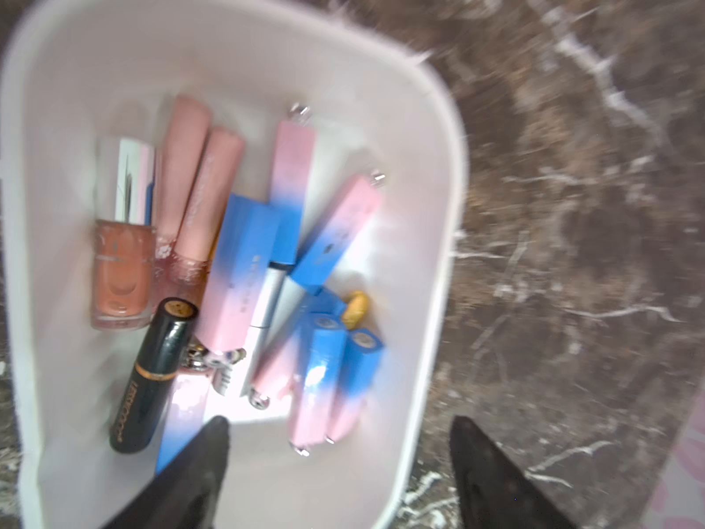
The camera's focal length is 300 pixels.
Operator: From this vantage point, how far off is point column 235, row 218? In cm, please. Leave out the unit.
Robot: 14.0
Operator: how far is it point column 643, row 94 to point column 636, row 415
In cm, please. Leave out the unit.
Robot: 35.1
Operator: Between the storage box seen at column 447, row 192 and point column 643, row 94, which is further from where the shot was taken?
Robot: point column 643, row 94
